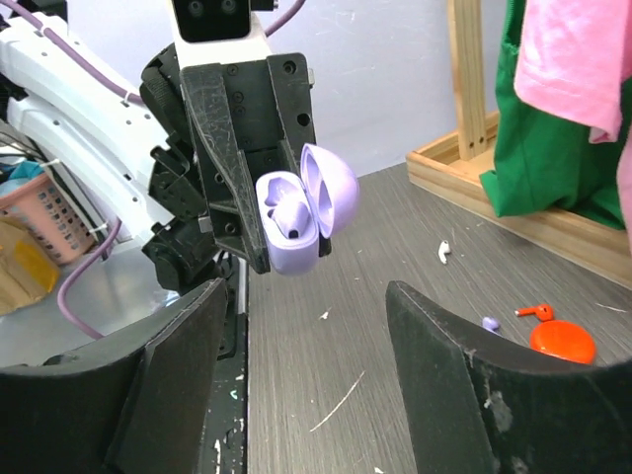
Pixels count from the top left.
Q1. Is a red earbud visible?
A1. Yes.

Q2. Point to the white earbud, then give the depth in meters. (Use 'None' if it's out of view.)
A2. (x=443, y=252), 0.49 metres

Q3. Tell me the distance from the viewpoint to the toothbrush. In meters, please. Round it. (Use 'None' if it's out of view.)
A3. None

